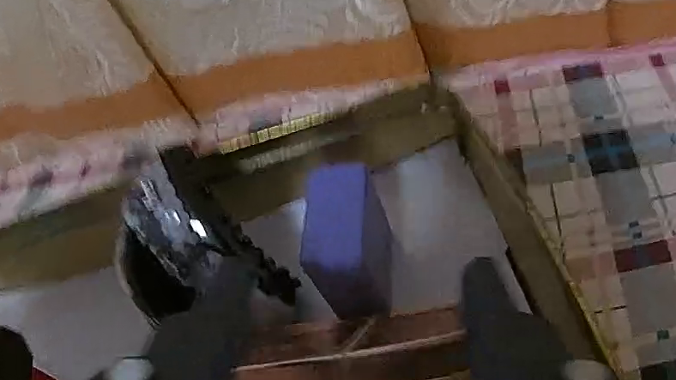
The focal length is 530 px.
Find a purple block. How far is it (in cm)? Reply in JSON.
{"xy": [344, 249], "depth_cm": 15.1}
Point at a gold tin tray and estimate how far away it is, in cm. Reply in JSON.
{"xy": [57, 245], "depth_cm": 20.9}
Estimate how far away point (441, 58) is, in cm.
27.4
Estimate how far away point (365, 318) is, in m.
0.162
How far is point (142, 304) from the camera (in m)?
0.148
